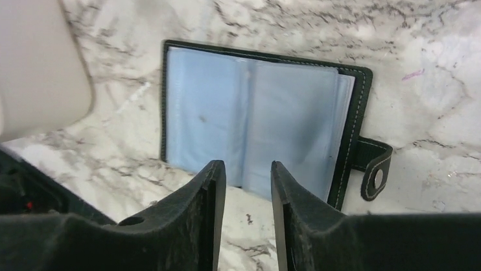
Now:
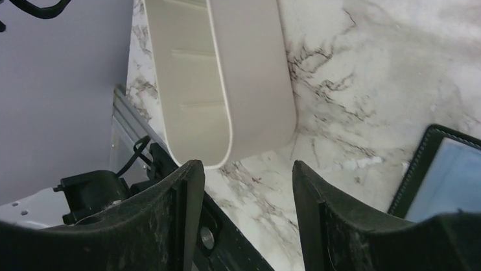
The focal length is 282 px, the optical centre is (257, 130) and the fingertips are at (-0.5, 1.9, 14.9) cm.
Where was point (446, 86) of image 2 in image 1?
[167, 9]
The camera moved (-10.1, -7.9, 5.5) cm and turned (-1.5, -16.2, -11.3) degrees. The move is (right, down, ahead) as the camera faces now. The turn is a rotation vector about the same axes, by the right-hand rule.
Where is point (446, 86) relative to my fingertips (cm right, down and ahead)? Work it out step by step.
Match in image 1: (167, 9)
Lens distortion: small
With the camera's turn undone = (167, 9) rotated by (1.5, 16.2, 11.3) degrees = (274, -3)
Disparity in x = 274 - 446 = -172 px
Pixels from centre = 274 - 257 = 17 px
Depth = (focal length * move right - pixels from centre * move ahead) / disparity = (282 * (-10.1) - 17 * 5.5) / (-172) = (-2848.2 - 93.5) / (-172) = -2941.7 / (-172) = 17.1 cm
Right of the camera = (x - centre x) * depth / focal length = (446 - 257) * 17.1 / 282 = 11.5 cm
Down from the camera = (y - centre y) * depth / focal length = (86 - 130) * 17.1 / 282 = -2.7 cm
From the fingertips = (right, down, depth) - fingertips = (11.5, -2.7, 17.1) - (-0.5, 1.9, 14.9) = (12.0, -4.6, 2.2) cm
Is that point where the fingertips would close? no
